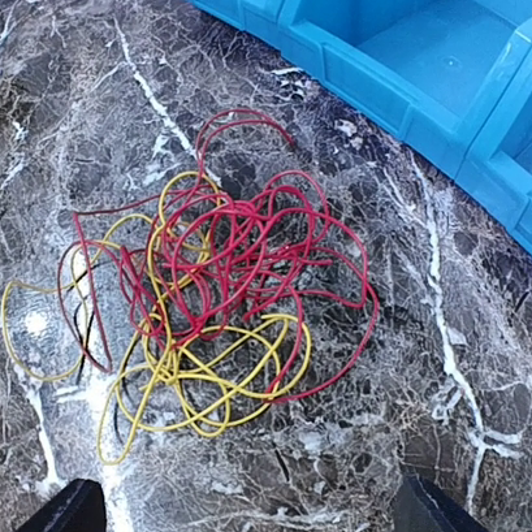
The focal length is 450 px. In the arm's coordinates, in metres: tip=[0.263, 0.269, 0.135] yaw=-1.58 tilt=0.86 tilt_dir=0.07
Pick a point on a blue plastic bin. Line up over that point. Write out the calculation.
Blue plastic bin: at (420, 44)
Where the gripper would land: (273, 483)
Gap right in the picture ≈ 0.130 m
Gap up in the picture ≈ 0.310 m
Picture right, in the arm's axes = (cos(yaw), sin(yaw)) = (cos(-1.58), sin(-1.58)) = (-0.009, -1.000)
Picture up, in the arm's axes = (-sin(yaw), cos(yaw)) = (1.000, -0.009)
Move = gap right × picture right + gap up × picture up = 0.130 × (-0.009, -1.000) + 0.310 × (1.000, -0.009) = (0.309, -0.133) m
New position = tip + move = (0.263, 0.269) + (0.309, -0.133) = (0.572, 0.136) m
Distance to move = √(0.309² + (-0.133)²) = 0.336 m
Lined up before moving (within 0.02 m)? 0.336 ≥ 0.02, so no
